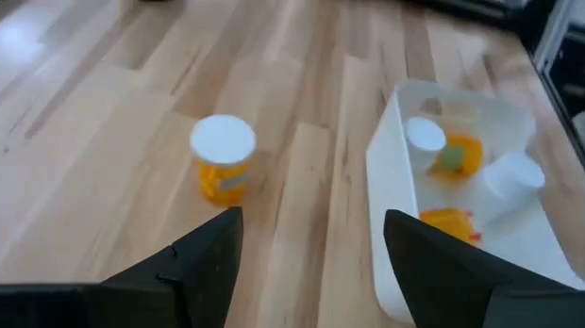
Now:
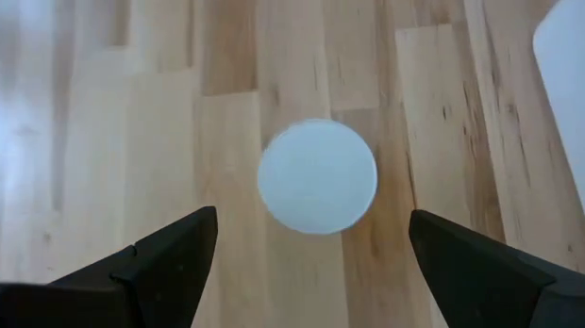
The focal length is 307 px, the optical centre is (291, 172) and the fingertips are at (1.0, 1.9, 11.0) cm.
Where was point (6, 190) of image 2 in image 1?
[1, 105]
